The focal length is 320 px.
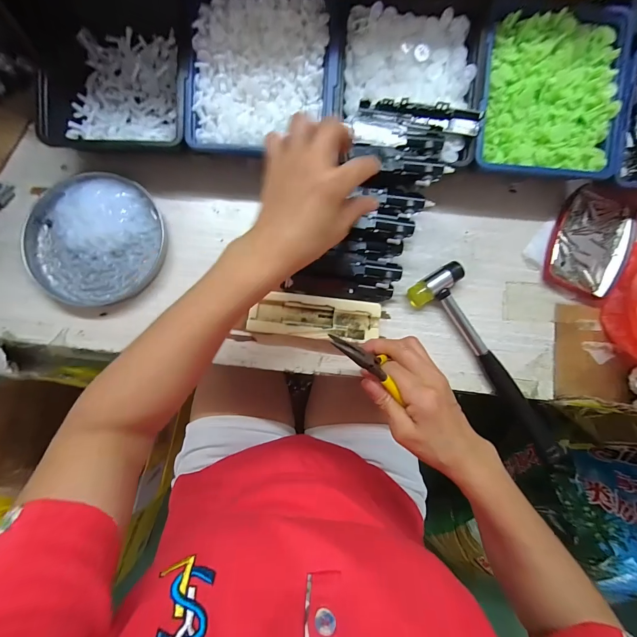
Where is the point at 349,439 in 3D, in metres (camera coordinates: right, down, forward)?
(0.044, 0.174, 0.457)

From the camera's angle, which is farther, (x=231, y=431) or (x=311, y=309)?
(x=231, y=431)

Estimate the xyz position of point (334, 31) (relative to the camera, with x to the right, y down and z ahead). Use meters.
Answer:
(0.015, -0.279, 0.309)

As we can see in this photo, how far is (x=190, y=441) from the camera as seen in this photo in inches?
18.70

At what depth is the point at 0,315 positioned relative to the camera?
0.351 meters

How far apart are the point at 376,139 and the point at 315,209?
0.133 m

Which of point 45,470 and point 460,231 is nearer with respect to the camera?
point 45,470

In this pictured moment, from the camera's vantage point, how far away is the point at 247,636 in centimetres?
17.6

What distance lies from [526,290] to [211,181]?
1.267 feet

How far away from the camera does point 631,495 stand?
23.85 inches

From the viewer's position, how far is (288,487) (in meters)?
0.319

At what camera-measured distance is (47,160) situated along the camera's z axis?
1.202 ft

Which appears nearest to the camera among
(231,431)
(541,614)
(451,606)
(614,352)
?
(451,606)

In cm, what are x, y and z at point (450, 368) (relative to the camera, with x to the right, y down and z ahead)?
(14.7, 5.6, 35.5)

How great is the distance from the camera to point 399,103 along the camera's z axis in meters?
0.318

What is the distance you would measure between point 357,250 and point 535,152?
210 millimetres

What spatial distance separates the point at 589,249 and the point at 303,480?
415 millimetres

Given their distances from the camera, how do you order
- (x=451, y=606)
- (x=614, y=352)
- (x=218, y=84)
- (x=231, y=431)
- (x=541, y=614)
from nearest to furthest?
(x=451, y=606), (x=541, y=614), (x=218, y=84), (x=614, y=352), (x=231, y=431)

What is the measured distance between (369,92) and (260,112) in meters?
0.116

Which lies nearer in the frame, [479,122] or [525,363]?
[479,122]

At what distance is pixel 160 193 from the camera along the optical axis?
1.186ft

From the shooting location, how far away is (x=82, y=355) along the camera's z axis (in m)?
0.350

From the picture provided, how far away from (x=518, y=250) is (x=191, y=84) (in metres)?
0.391
